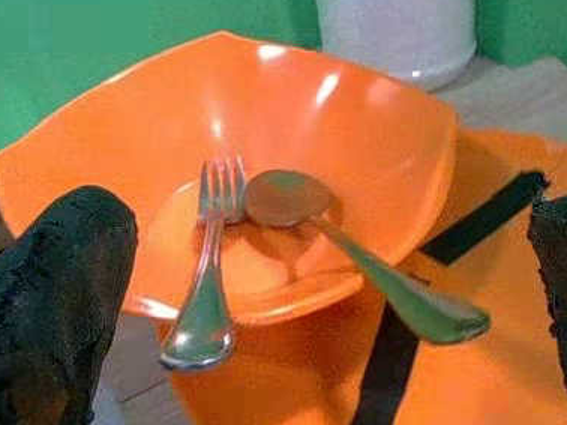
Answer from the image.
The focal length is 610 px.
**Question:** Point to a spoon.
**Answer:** (366, 271)

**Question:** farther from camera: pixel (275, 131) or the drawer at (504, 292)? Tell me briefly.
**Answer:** I can't find the drawer in this picture.

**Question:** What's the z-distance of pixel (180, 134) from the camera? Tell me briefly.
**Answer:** The estimated depth of pixel (180, 134) from the camera is 0.332 m.

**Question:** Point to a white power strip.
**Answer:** I can't tell, because I don't see any white power strip.

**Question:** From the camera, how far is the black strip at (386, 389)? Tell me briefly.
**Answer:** The camera is separated from the black strip at (386, 389) by 0.232 m.

